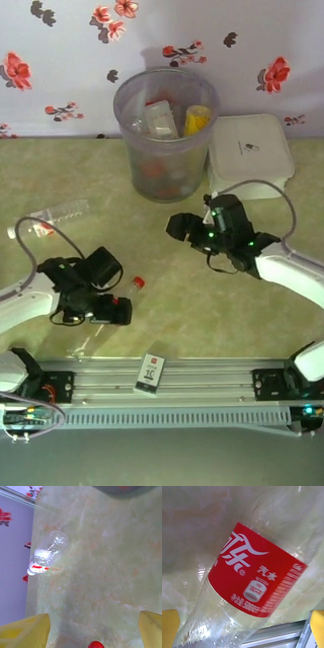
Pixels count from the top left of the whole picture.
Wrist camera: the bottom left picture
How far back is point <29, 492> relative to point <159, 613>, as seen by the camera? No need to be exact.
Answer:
Close to 487 millimeters.
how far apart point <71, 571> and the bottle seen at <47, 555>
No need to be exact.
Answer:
Best guess: 94 millimeters.
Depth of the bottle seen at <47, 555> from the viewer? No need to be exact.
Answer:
390 millimeters, roughly.
